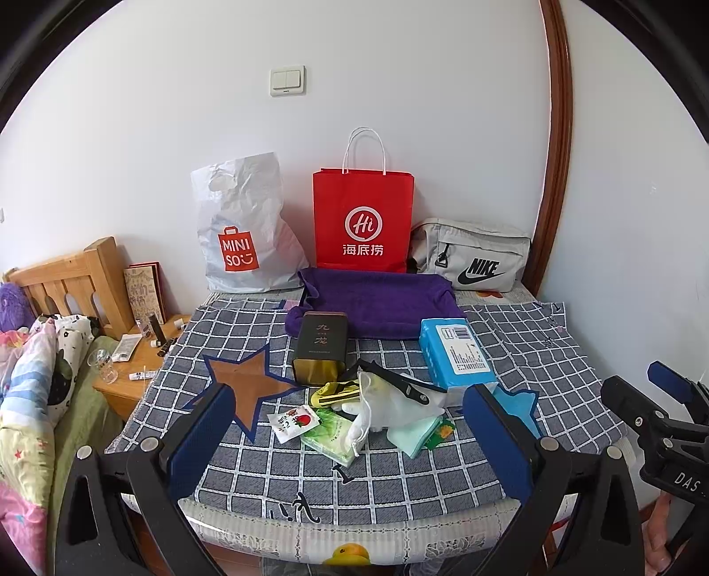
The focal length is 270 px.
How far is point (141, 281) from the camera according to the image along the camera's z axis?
726 mm

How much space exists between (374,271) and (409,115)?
0.428m

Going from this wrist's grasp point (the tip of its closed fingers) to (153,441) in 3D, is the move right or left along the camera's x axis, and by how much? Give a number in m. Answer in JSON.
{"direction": "left", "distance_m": 0.062}

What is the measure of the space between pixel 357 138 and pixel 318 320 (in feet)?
1.563

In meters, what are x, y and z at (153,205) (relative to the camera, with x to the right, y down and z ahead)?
(-0.610, -0.318, 0.638)

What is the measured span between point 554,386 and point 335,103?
803mm

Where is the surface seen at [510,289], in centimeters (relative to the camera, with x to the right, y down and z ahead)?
(46.8, -5.3, 69.7)

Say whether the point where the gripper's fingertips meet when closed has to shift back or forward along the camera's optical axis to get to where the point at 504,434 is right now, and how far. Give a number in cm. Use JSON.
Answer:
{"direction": "back", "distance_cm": 5.7}

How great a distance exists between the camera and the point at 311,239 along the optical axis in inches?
29.20

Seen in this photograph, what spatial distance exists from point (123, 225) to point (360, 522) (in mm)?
1031

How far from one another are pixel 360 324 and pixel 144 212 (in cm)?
76.7

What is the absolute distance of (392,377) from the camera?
0.346 metres

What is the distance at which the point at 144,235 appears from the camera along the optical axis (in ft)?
2.252

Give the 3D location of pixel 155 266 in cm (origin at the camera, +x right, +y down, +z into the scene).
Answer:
(-64.8, -13.6, 73.0)

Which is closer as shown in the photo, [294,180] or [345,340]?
[345,340]

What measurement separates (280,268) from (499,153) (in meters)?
0.691

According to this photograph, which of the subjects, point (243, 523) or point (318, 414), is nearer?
point (243, 523)

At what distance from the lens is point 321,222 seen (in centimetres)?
60.6

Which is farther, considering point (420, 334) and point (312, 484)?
point (420, 334)

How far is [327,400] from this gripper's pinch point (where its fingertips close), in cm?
22.5

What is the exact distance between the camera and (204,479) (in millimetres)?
263

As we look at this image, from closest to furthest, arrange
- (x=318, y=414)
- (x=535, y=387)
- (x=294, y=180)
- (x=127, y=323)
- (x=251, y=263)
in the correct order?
(x=318, y=414) < (x=535, y=387) < (x=251, y=263) < (x=294, y=180) < (x=127, y=323)

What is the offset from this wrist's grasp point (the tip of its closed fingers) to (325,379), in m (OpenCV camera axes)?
(-0.039, 0.076, 0.279)

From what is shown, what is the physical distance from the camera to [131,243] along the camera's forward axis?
696 mm

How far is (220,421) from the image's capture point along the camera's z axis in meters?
0.091

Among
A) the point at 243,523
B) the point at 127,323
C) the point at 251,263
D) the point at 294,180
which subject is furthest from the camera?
the point at 127,323

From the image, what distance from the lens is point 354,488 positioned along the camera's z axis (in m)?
0.279
